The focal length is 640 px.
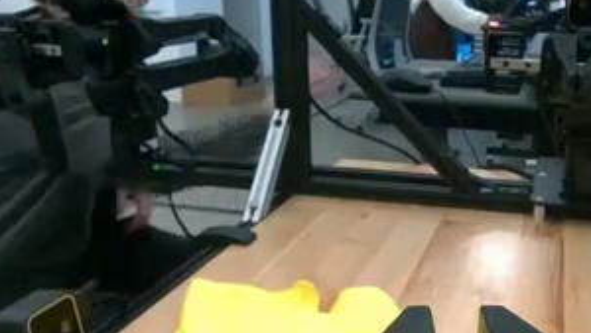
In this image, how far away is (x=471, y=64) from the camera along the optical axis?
131.1 centimetres

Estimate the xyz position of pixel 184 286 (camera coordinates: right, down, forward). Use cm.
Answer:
(-9.3, 10.5, 56.8)

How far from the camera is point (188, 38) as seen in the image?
99.5 centimetres

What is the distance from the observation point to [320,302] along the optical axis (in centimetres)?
53.6

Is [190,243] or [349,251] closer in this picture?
[349,251]

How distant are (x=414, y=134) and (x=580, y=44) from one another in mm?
244

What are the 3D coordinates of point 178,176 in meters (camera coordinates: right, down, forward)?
(-0.150, 0.015, 0.891)

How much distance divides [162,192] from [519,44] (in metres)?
0.523

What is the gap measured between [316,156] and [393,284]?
385 mm

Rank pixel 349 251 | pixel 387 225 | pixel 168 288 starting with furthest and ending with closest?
pixel 387 225 > pixel 349 251 > pixel 168 288

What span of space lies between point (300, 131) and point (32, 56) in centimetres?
30.6

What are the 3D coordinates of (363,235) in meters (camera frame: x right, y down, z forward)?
(0.074, 0.074, 0.673)

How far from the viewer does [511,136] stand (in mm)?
1122

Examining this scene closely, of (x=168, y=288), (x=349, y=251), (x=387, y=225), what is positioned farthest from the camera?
(x=387, y=225)

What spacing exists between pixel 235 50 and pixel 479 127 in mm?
442

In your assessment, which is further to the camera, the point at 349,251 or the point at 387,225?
the point at 387,225

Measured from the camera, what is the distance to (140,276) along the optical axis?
68.9 cm

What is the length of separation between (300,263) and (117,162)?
39.2cm

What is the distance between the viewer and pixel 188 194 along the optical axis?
89.8cm

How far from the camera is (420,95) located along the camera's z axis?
1153mm

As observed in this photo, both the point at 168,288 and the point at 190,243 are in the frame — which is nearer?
the point at 168,288

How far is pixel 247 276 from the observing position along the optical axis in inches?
23.24

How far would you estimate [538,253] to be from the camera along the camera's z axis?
1.980 ft
